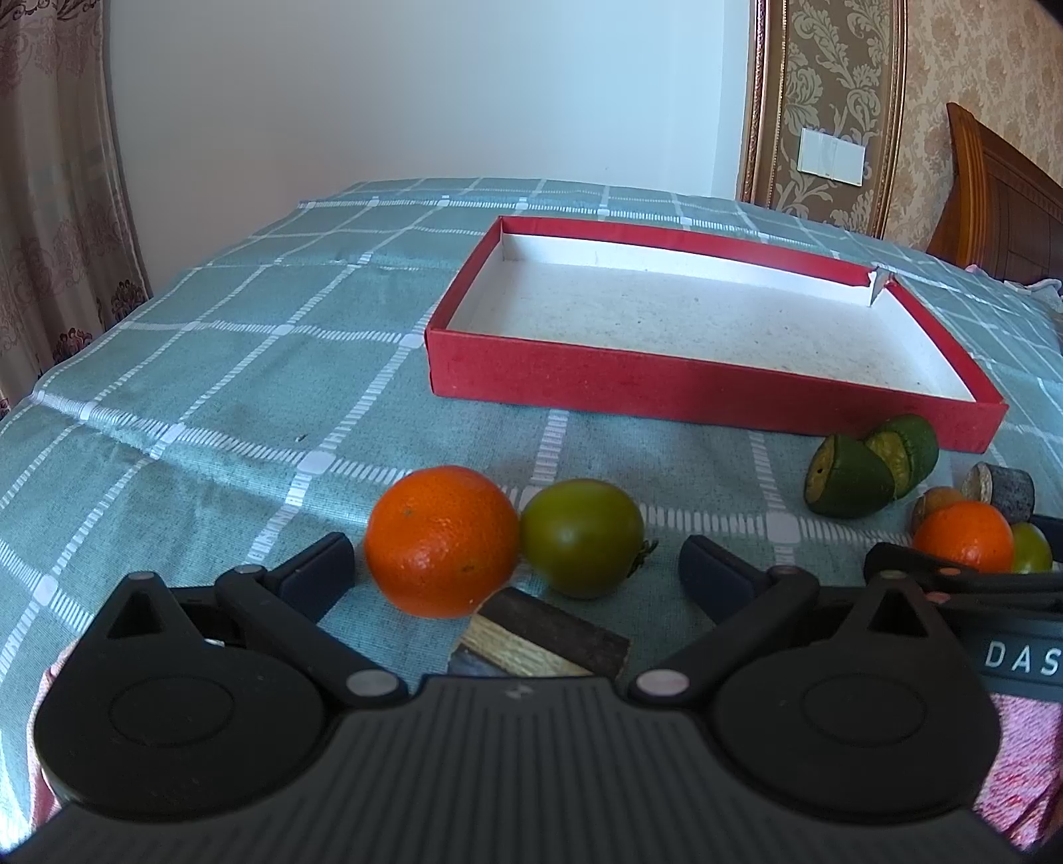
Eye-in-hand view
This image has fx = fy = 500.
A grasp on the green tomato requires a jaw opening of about 3.3 cm.
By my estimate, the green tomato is 12.8 cm from the camera.
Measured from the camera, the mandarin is 12.0 cm away.
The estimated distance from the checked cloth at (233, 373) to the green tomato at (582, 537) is 21.5 cm.
